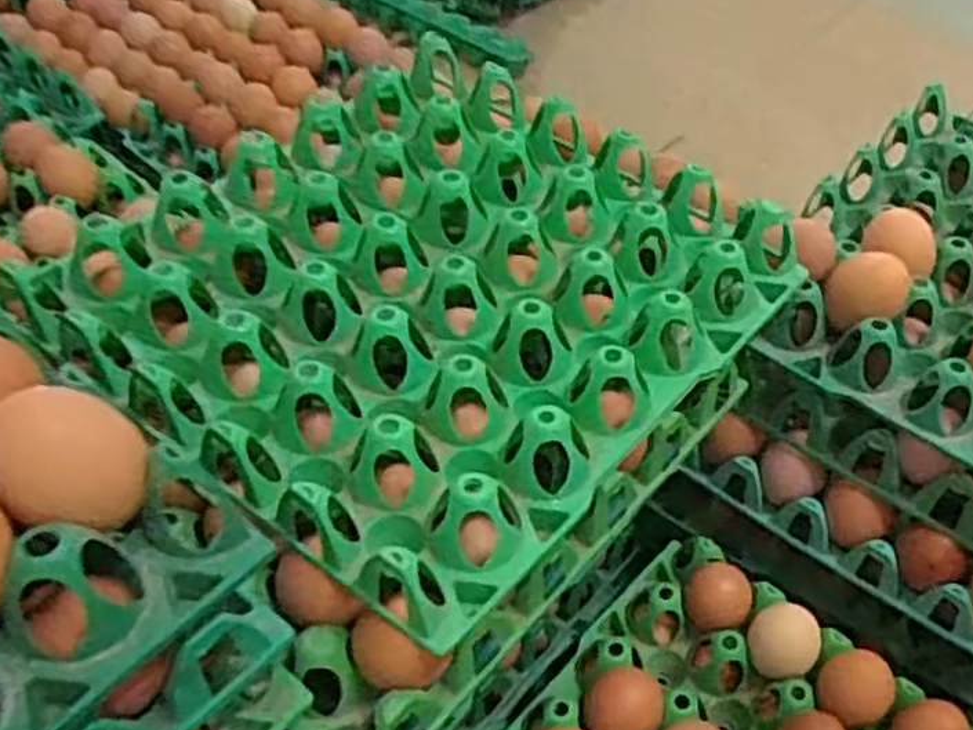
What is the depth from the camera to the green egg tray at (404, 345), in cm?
48.2
